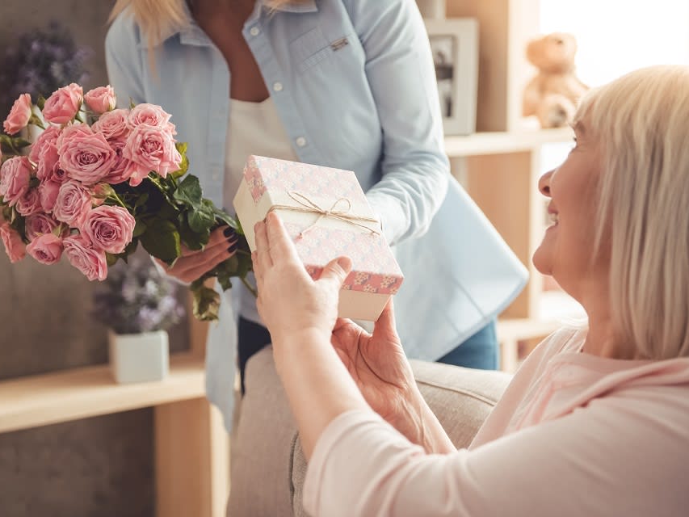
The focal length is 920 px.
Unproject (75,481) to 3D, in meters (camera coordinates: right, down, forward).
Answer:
(-0.76, 0.63, 2.58)

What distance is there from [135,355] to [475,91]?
1.14m

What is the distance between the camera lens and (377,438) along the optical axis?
2.97 ft

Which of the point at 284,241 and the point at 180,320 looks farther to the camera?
the point at 180,320

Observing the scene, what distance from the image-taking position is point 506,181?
8.87 feet

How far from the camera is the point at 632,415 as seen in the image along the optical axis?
2.80ft

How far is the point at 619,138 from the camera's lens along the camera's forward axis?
0.96 metres

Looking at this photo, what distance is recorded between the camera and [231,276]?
1549mm

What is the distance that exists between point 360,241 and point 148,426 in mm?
1619

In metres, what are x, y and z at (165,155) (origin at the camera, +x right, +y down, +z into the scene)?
(-0.25, -0.15, 1.29)

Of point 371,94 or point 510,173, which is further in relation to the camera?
point 510,173

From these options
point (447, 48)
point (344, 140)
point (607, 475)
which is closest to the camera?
point (607, 475)

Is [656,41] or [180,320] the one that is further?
[656,41]

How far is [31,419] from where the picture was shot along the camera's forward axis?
2.09 m

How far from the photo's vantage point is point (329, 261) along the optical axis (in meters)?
1.18

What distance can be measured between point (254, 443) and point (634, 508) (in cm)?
94

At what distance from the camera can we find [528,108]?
2.73 meters

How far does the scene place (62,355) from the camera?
8.03 ft

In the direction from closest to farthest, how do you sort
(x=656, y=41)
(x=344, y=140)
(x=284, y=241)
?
(x=284, y=241), (x=344, y=140), (x=656, y=41)

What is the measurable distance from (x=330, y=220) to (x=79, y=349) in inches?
56.3

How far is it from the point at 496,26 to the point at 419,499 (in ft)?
6.13

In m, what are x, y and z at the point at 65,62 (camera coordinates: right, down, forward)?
(-0.65, -0.46, 2.15)

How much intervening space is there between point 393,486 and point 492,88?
1.85 meters
